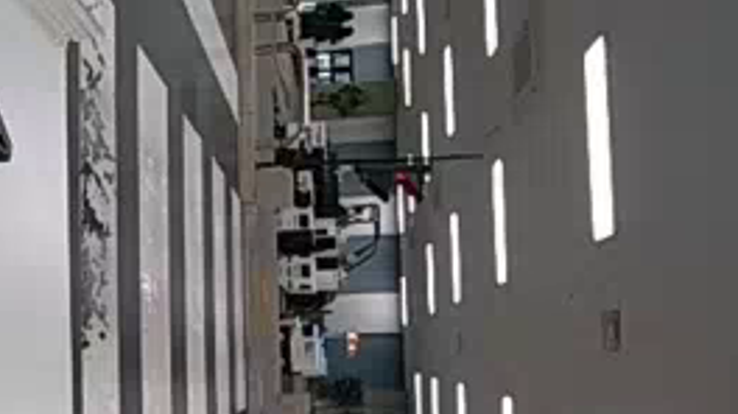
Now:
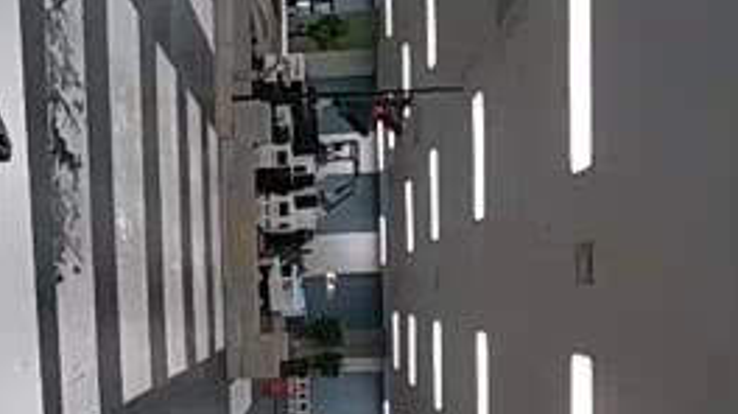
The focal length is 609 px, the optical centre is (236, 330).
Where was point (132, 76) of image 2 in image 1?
[161, 147]
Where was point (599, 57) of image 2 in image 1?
[617, 129]
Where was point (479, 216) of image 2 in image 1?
[501, 280]
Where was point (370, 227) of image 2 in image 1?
[391, 288]
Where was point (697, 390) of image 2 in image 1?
out of view
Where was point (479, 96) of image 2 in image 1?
[499, 163]
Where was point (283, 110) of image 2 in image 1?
[305, 175]
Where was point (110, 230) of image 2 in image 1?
[135, 294]
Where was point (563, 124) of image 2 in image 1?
[583, 192]
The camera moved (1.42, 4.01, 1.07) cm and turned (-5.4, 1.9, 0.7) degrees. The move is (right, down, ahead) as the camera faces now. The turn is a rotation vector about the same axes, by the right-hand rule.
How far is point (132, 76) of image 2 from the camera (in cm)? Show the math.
Match in image 1: (161, 147)
Lens distortion: small
With the camera's turn undone = (161, 147) rotated by (5.4, -1.9, -0.7) degrees = (135, 82)
Parallax in y = 82 − 76 = 6 px, too small to triangulate
Estimated depth ≈ 348.9 cm
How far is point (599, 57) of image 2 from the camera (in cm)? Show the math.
Match in image 1: (617, 129)
Lens distortion: small
With the camera's turn undone = (617, 129) rotated by (5.4, -1.9, -0.7) degrees = (600, 63)
Parallax in y = 63 − 57 = 6 px, too small to triangulate
Estimated depth ≈ 356.6 cm
